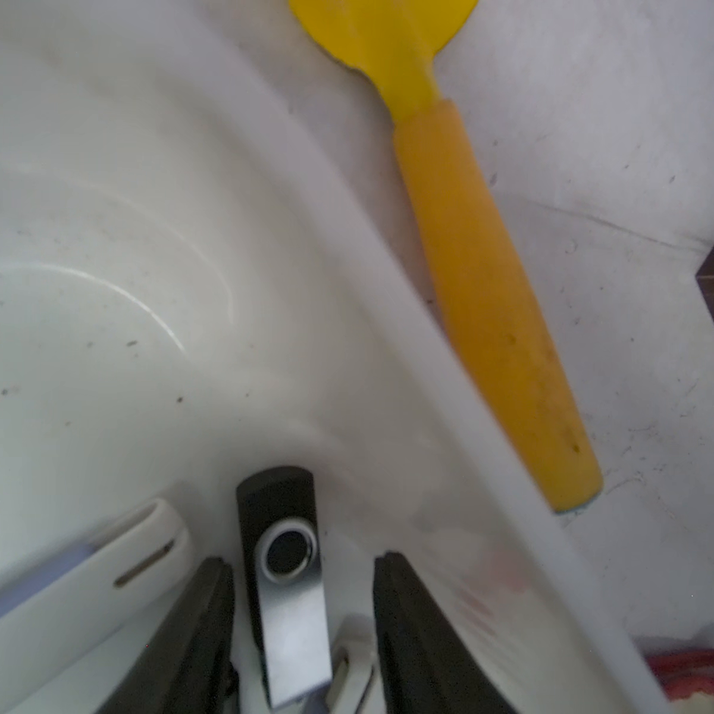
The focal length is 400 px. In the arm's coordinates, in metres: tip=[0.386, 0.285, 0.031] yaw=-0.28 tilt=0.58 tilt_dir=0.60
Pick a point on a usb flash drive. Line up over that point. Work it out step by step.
Usb flash drive: pixel (283, 575)
Where the gripper would land: (300, 573)
Error right in the image ≈ -0.004 m
Error up in the image ≈ 0.000 m
Image right, in the arm's axes = (cos(yaw), sin(yaw)) = (cos(-0.28), sin(-0.28)) = (0.961, -0.276)
Image up, in the arm's axes = (-sin(yaw), cos(yaw)) = (0.276, 0.961)
Move = error right * image right + error up * image up = -0.004 * (0.961, -0.276) + 0.000 * (0.276, 0.961) = (-0.004, 0.001) m
Target = tip + move = (0.386, 0.285) + (-0.004, 0.001) = (0.382, 0.286) m
Distance to move = sqrt((-0.004)^2 + 0.001^2) = 0.004 m
Lined up before the move (within 0.02 m)? 0.004 < 0.02, so yes
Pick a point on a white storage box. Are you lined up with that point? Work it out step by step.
White storage box: pixel (45, 246)
Where the gripper would land: (300, 573)
Error right in the image ≈ -0.053 m
Error up in the image ≈ 0.069 m
Image right, in the arm's axes = (cos(yaw), sin(yaw)) = (cos(-0.28), sin(-0.28)) = (0.961, -0.276)
Image up, in the arm's axes = (-sin(yaw), cos(yaw)) = (0.276, 0.961)
Move = error right * image right + error up * image up = -0.053 * (0.961, -0.276) + 0.069 * (0.276, 0.961) = (-0.032, 0.081) m
Target = tip + move = (0.386, 0.285) + (-0.032, 0.081) = (0.354, 0.366) m
Distance to move = sqrt((-0.032)^2 + 0.081^2) = 0.087 m
Lined up (within 0.02 m)? 0.087 >= 0.02, so no
